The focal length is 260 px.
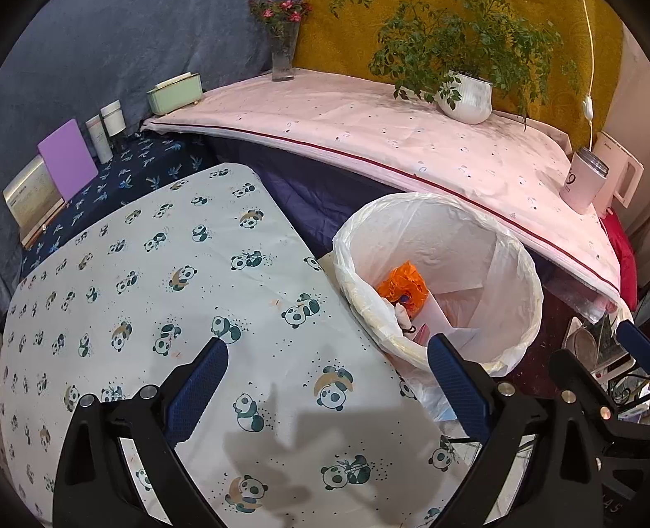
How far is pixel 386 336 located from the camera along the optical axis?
0.197m

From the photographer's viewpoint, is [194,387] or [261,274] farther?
[261,274]

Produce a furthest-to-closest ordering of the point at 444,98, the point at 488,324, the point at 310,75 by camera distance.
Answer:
the point at 310,75 → the point at 444,98 → the point at 488,324

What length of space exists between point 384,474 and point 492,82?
2.676ft

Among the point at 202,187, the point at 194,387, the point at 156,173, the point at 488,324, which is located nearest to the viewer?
the point at 194,387

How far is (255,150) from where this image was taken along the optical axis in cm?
66.1

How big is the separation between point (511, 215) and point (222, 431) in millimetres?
408

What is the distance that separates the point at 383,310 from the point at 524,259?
0.210 meters

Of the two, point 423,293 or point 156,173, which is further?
point 156,173

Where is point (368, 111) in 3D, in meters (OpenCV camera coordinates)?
(0.102, -0.358, 0.519)

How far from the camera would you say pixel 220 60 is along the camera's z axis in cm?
76.2

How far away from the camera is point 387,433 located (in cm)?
15.8

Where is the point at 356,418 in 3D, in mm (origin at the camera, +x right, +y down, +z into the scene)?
(23, 117, 167)

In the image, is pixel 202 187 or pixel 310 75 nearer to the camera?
pixel 202 187

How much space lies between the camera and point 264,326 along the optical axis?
21.9 cm

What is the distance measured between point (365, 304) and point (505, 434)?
0.571 ft

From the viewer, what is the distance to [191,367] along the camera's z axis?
8.0 centimetres

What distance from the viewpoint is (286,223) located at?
0.316 metres

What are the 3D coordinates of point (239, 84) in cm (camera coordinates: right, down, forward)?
(-35.9, -75.2, 83.2)

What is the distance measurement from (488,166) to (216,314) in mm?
484

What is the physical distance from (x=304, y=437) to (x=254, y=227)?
0.788ft

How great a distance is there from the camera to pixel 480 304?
331mm

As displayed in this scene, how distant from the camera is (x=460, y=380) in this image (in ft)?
0.249
